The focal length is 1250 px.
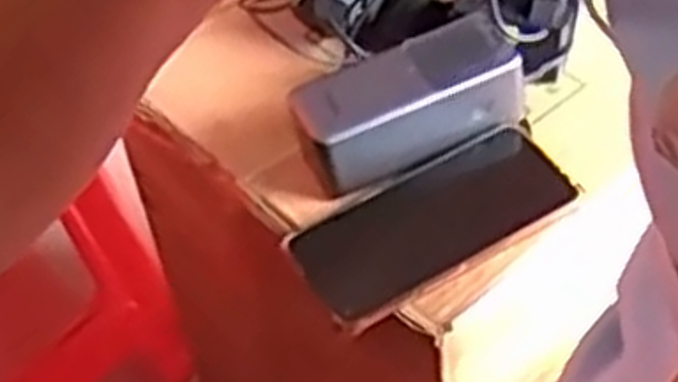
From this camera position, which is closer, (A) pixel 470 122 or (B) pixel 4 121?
(B) pixel 4 121

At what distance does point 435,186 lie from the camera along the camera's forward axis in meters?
0.734

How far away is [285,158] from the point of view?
2.473ft

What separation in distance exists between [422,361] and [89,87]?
1.430 feet

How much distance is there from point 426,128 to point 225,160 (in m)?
0.125

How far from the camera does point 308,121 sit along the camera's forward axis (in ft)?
2.310

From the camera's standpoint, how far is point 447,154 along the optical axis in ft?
2.387

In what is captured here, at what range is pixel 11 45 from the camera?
12.06 inches

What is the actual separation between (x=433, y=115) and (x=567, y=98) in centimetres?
10.9

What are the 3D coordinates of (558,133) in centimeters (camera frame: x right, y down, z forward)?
(13.3, -3.5, 74.8)

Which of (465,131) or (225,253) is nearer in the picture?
(465,131)

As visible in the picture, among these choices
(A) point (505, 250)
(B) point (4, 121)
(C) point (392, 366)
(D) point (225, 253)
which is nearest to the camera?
(B) point (4, 121)

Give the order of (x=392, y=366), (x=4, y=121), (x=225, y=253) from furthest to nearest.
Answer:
(x=225, y=253) > (x=392, y=366) > (x=4, y=121)

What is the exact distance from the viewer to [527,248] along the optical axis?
68.3cm

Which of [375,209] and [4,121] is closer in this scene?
[4,121]

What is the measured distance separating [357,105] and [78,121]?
0.390 meters

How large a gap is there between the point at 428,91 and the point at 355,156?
5.5 centimetres

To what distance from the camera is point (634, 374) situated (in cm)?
39.7

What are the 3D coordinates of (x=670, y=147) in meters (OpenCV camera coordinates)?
(0.074, -0.010, 0.276)

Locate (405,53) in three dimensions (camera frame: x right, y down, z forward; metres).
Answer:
(0.038, -0.079, 0.724)

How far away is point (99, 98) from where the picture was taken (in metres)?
0.332

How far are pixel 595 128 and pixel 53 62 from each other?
0.474m

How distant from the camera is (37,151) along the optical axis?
0.312m
